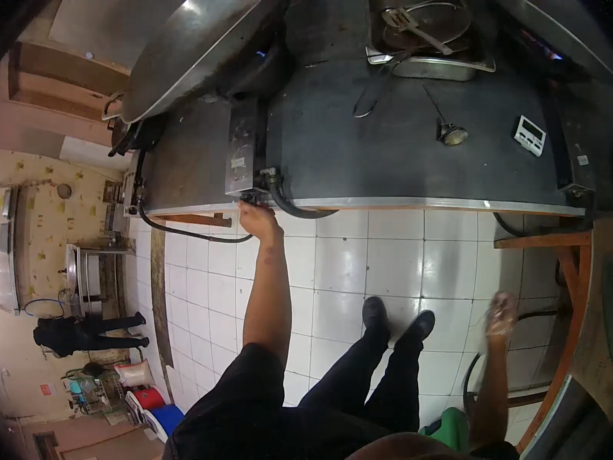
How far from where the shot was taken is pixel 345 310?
122.8 centimetres

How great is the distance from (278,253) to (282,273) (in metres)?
0.040

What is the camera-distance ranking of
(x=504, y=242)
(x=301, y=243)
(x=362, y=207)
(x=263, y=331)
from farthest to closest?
(x=301, y=243)
(x=504, y=242)
(x=362, y=207)
(x=263, y=331)

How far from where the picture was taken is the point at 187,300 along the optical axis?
1823 mm

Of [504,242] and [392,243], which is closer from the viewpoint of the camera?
[504,242]

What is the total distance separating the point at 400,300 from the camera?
3.675 ft

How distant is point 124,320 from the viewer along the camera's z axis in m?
2.427

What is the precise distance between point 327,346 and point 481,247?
1.016 m

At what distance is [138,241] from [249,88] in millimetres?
2593

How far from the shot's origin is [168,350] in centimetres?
200.5

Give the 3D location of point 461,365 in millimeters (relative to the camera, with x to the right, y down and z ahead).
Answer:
(825, 708, 884)

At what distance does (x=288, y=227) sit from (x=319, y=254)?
23.6 centimetres

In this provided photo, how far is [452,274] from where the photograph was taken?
1.004 meters

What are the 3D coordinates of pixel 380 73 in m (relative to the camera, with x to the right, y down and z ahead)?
(0.169, -0.360, 0.433)

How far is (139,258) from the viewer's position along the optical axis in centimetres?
223.7

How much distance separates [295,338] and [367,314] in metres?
0.483

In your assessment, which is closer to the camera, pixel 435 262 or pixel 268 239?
pixel 268 239

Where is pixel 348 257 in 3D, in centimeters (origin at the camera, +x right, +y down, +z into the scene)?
(22.7, 14.8, 124.8)

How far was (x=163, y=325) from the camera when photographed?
2048 millimetres

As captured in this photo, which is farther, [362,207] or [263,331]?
[362,207]

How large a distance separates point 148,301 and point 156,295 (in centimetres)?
26.8

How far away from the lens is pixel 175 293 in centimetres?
189.1

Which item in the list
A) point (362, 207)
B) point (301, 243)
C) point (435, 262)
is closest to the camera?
point (362, 207)
